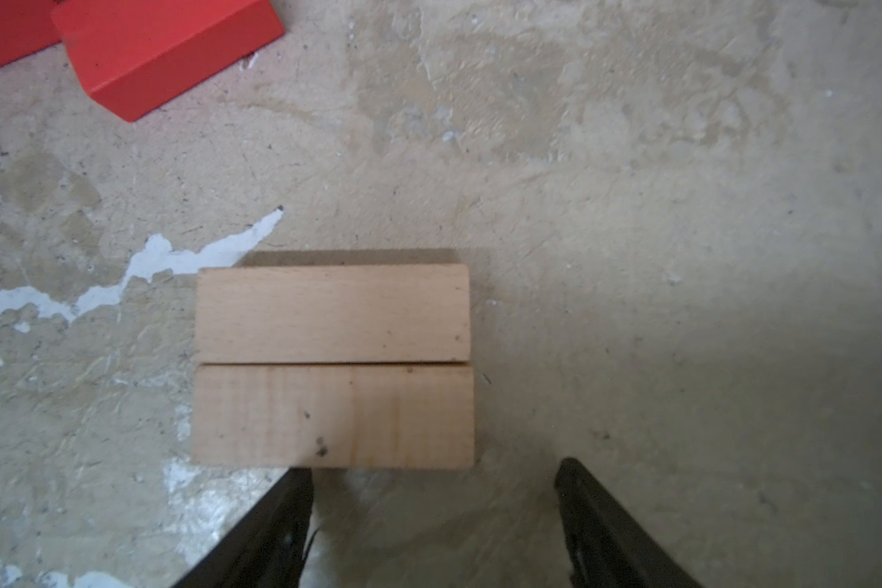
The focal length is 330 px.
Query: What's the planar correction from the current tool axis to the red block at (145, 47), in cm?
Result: left by 8.4 centimetres / up by 10.4 centimetres
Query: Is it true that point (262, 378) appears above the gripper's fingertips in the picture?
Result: yes
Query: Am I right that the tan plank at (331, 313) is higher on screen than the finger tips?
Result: yes
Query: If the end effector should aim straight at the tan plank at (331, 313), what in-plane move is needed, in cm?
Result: left by 2.5 centimetres / up by 4.3 centimetres
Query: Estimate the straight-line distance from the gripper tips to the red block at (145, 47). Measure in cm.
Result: 14.5 centimetres
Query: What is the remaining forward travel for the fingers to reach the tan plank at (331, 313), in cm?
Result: 1.4 centimetres
